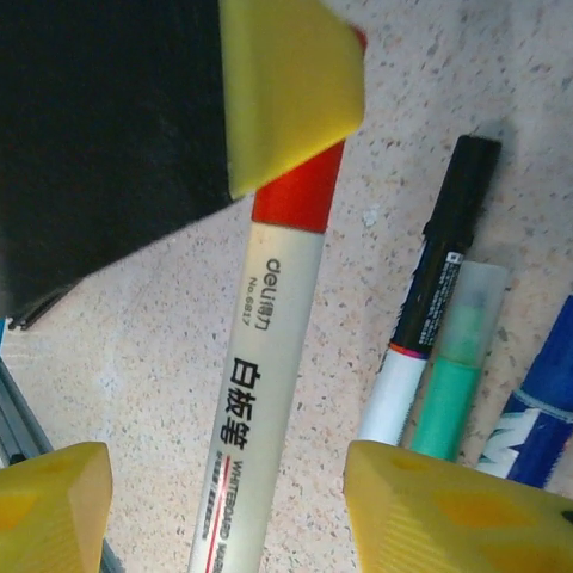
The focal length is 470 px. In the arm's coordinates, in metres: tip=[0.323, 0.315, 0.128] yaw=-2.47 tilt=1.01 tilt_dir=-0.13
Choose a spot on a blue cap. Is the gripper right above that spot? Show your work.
Blue cap: pixel (561, 373)
Going straight down, the gripper lands at: (247, 461)
Gap right in the picture ≈ 0.035 m
Gap up in the picture ≈ 0.018 m
Picture right, in the arm's axes = (cos(yaw), sin(yaw)) = (cos(-2.47), sin(-2.47)) = (-0.783, -0.622)
Picture up, in the arm's axes = (-sin(yaw), cos(yaw)) = (0.622, -0.783)
Move = gap right × picture right + gap up × picture up = 0.035 × (-0.783, -0.622) + 0.018 × (0.622, -0.783) = (-0.016, -0.036) m
Target = tip + move = (0.323, 0.315) + (-0.016, -0.036) = (0.307, 0.279) m
Distance to move = √((-0.016)² + (-0.036)²) = 0.039 m
Lined up (within 0.02 m)? 0.039 ≥ 0.02, so no
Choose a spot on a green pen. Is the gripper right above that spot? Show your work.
Green pen: pixel (479, 291)
Going straight down, the gripper lands at: (247, 461)
Gap right in the picture ≈ 0.014 m
Gap up in the picture ≈ 0.046 m
Picture right, in the arm's axes = (cos(yaw), sin(yaw)) = (cos(-2.47), sin(-2.47)) = (-0.783, -0.622)
Picture up, in the arm's axes = (-sin(yaw), cos(yaw)) = (0.622, -0.783)
Move = gap right × picture right + gap up × picture up = 0.014 × (-0.783, -0.622) + 0.046 × (0.622, -0.783) = (0.018, -0.045) m
Target = tip + move = (0.323, 0.315) + (0.018, -0.045) = (0.341, 0.270) m
Distance to move = √(0.018² + (-0.045)²) = 0.048 m
Lined up (within 0.02 m)? 0.048 ≥ 0.02, so no
